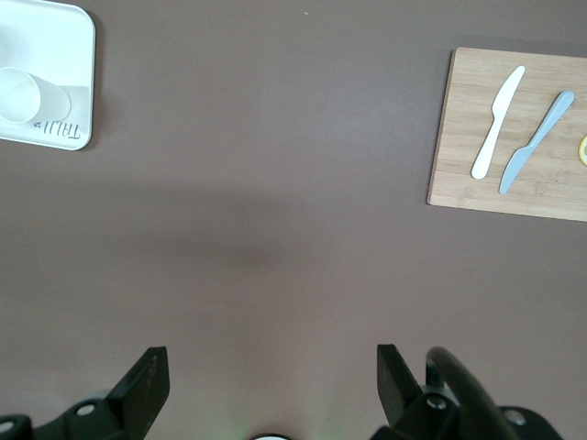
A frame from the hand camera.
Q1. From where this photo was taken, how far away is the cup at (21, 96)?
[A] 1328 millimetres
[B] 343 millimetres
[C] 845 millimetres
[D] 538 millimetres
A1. [D] 538 millimetres

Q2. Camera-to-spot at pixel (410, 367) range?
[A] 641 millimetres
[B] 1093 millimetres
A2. [A] 641 millimetres

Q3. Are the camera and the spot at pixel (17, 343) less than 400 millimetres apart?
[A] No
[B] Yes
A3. [A] No

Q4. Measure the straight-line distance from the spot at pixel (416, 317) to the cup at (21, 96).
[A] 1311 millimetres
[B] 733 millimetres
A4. [B] 733 millimetres

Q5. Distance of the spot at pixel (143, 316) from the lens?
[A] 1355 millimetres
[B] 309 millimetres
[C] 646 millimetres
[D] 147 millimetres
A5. [C] 646 millimetres

